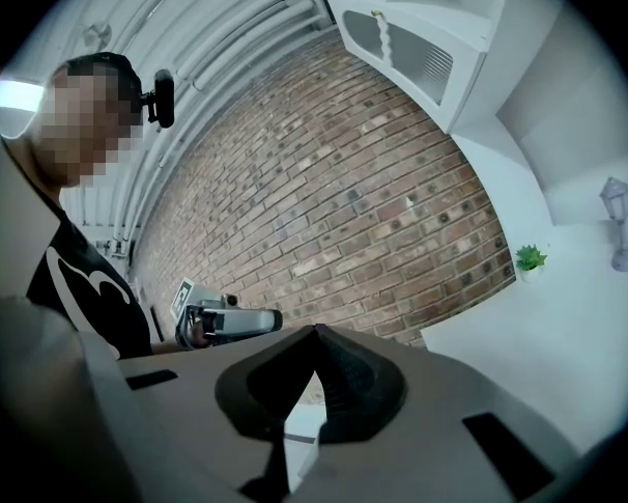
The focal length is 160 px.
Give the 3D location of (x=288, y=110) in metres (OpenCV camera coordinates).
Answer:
(-0.138, -0.758, 0.666)

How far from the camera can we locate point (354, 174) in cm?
56.8

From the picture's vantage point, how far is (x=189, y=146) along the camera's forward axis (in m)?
1.06

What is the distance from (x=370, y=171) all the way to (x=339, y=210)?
19.4cm

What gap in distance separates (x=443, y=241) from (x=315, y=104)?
84.5 cm

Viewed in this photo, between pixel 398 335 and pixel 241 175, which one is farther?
pixel 241 175

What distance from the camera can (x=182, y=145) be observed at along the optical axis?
104.7cm

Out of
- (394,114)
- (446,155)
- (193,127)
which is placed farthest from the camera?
(193,127)

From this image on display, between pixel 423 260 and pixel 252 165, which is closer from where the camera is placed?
pixel 423 260

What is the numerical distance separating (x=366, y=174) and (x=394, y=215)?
0.622 feet

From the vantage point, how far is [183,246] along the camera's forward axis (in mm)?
1058

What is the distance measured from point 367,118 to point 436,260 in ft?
2.10

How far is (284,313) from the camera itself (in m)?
0.71

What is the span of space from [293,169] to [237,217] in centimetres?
40.0

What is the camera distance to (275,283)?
0.72 m

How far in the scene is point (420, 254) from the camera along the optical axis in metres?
0.50

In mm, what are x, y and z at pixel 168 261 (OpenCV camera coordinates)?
(-1414, 108, 1205)

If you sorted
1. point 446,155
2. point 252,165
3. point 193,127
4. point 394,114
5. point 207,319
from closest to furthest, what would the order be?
point 207,319 < point 446,155 < point 394,114 < point 252,165 < point 193,127

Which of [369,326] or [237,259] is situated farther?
[237,259]

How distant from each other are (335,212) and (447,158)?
494 millimetres

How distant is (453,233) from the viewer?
44.6 cm

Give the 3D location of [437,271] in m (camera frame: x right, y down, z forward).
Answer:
(0.441, 0.072, 0.472)

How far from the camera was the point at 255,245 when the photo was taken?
76.0 cm
